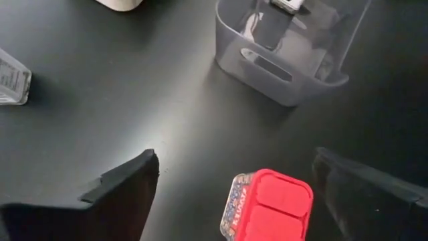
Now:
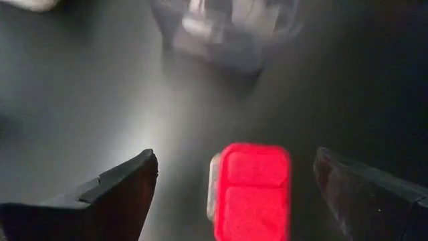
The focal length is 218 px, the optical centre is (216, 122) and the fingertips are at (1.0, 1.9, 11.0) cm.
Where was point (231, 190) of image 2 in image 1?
[257, 210]
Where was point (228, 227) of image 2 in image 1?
out of view
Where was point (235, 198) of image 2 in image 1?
[260, 218]
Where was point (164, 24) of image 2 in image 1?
[219, 43]
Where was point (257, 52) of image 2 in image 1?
[298, 90]
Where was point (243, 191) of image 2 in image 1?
[268, 213]
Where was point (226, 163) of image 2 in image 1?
[256, 184]
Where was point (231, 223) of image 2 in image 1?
out of view
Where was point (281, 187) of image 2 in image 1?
[303, 218]
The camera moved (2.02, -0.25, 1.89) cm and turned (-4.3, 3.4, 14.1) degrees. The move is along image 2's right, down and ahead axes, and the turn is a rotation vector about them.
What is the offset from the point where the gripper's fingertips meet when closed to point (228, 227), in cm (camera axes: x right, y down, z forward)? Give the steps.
In image 1: out of view, so can't triangulate
Depth ≈ 14.5 cm
Right of the camera = (x - centre x) * depth / focal length = (228 - 216) * 14.5 / 218 = 0.8 cm
Down from the camera = (y - centre y) * depth / focal length = (227 - 122) * 14.5 / 218 = 7.0 cm
Offset = (right, down, depth) - fingertips = (0.8, 7.0, 14.5) - (1.0, 1.9, 11.0) = (-0.2, 5.1, 3.5) cm
Between the fingers? no
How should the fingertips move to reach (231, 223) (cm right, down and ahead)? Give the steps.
In image 1: out of view, so can't triangulate
Depth ≈ 14.5 cm
Right of the camera = (x - centre x) * depth / focal length = (231 - 216) * 14.5 / 218 = 1.0 cm
Down from the camera = (y - centre y) * depth / focal length = (223 - 122) * 14.5 / 218 = 6.7 cm
Offset = (right, down, depth) - fingertips = (1.0, 6.7, 14.5) - (1.0, 1.9, 11.0) = (0.0, 4.8, 3.5) cm
Between the fingers? no
